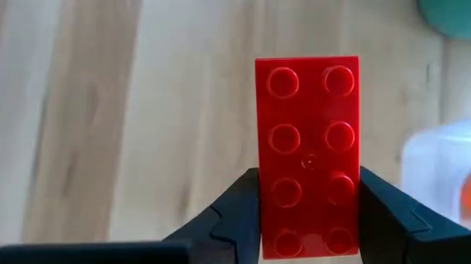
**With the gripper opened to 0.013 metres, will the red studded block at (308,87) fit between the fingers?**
nope

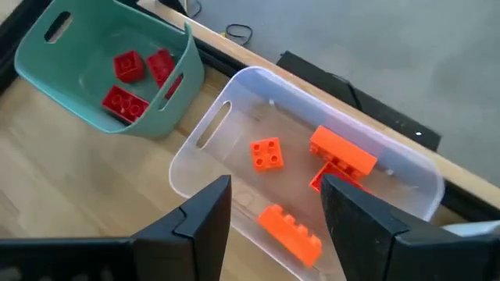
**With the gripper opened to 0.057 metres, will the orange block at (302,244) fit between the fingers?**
yep

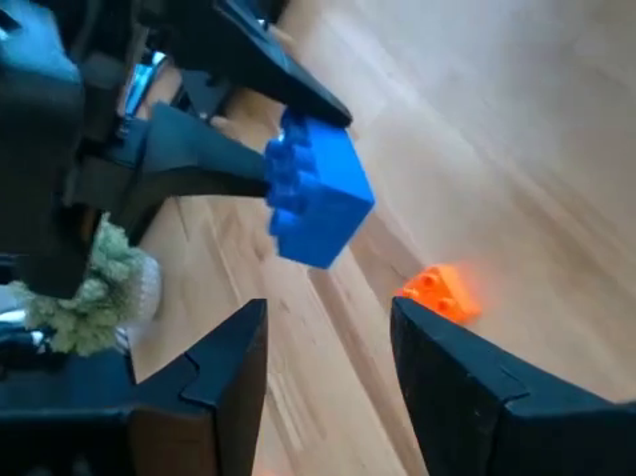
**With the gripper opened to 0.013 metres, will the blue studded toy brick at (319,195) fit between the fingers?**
nope

